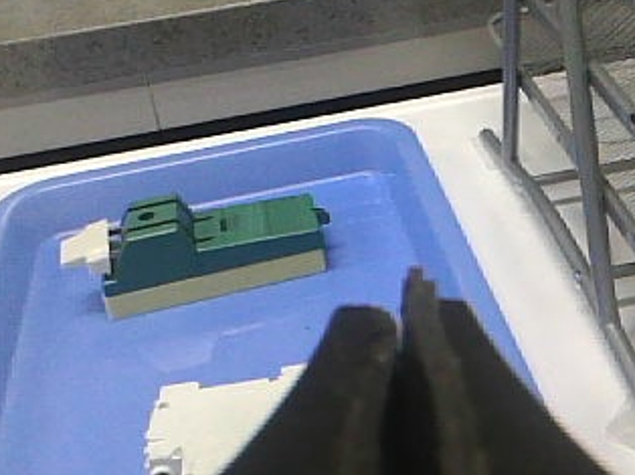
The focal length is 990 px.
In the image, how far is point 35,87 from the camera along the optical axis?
2.296 ft

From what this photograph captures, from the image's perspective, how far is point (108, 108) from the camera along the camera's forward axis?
71.7 centimetres

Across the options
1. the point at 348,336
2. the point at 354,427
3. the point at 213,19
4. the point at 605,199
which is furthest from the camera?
the point at 213,19

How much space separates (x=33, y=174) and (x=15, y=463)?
0.963 feet

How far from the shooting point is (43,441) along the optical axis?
1.612ft

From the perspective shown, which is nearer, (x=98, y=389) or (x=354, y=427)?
(x=354, y=427)

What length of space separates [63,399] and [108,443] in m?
0.046

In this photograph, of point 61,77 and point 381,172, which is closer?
point 381,172

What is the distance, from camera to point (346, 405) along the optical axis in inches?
3.73

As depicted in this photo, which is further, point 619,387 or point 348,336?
point 619,387

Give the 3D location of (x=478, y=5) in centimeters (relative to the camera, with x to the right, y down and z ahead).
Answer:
(11.4, -16.6, 69.1)

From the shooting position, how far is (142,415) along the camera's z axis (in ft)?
1.623

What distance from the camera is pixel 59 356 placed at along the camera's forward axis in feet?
1.783

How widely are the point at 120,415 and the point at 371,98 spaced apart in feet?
1.079

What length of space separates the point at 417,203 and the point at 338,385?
0.474 m

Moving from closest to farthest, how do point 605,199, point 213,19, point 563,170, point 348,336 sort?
point 348,336, point 605,199, point 563,170, point 213,19

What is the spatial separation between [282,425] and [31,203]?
22.48 inches

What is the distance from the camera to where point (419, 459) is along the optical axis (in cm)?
9.6

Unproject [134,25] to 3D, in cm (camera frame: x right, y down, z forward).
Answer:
(-12.5, -14.5, 67.8)

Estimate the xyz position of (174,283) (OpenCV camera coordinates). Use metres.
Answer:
(-0.077, 0.025, 0.554)

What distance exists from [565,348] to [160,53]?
1.177ft

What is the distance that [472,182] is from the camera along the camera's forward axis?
623 millimetres

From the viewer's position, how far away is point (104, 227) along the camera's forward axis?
1.839 ft
